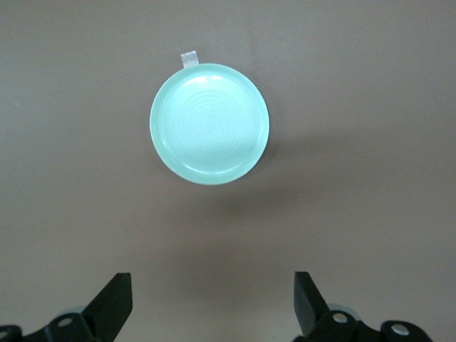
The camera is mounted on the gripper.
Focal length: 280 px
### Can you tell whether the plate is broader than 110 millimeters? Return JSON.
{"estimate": true}

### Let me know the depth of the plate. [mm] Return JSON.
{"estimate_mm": 436}

